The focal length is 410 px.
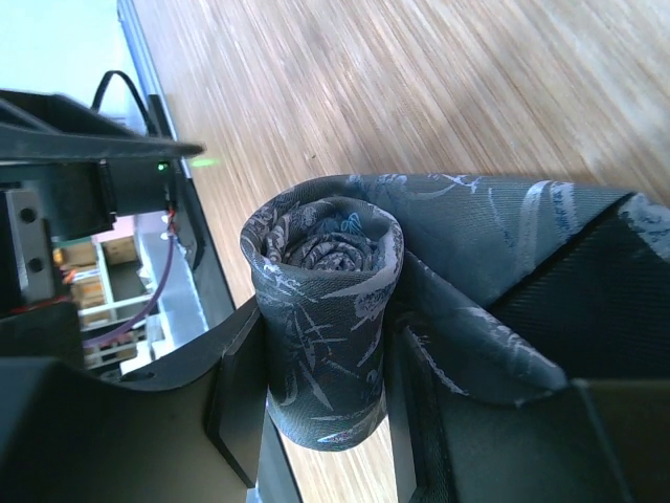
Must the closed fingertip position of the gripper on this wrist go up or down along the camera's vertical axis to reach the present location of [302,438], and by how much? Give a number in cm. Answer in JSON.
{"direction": "down", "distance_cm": 3.7}

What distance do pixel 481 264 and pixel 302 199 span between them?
0.067 m

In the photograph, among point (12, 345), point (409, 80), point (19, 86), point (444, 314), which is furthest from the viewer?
point (19, 86)

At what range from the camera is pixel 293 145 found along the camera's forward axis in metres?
0.207

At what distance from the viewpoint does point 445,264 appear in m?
0.118

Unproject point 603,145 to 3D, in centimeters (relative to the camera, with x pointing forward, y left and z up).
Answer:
(8.6, -5.6, 2.2)

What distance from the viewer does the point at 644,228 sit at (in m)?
0.077

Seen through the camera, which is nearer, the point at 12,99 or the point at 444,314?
the point at 444,314

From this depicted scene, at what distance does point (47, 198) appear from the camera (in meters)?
0.355

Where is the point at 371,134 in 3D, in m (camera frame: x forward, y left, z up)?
(0.152, -0.013, 0.043)

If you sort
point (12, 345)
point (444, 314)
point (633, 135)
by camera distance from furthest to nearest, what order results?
1. point (12, 345)
2. point (444, 314)
3. point (633, 135)

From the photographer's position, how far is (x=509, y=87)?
0.101 m

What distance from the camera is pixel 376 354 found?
88 millimetres

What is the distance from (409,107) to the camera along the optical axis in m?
0.132

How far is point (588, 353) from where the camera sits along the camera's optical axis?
0.287 ft

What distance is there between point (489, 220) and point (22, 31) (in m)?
0.698

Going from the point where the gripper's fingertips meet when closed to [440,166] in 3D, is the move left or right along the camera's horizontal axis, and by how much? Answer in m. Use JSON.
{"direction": "right", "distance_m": 0.035}

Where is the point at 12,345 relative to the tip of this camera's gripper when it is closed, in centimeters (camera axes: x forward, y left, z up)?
(0.2, 11.8, -1.7)

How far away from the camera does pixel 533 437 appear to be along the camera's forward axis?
31 mm

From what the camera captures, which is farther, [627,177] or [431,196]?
[431,196]

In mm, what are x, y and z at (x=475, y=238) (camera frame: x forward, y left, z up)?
(108, -37, 3)

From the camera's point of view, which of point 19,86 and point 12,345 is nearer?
point 12,345

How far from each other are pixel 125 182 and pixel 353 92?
328 millimetres

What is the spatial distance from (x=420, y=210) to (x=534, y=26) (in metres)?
0.054

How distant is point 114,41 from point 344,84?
0.609 metres

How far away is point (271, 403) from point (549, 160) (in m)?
0.083

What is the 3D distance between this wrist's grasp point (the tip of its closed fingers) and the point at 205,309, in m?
0.339
